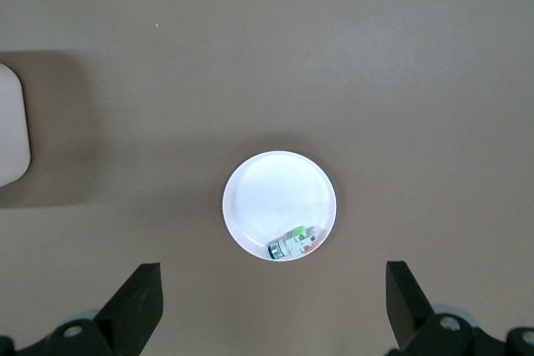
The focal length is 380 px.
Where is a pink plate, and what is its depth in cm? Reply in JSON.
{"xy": [272, 188], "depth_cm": 62.7}
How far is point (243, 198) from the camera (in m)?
0.629
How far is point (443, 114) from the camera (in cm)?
61.3
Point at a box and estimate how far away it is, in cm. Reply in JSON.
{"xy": [2, 129], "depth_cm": 55.6}
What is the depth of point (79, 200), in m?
0.639
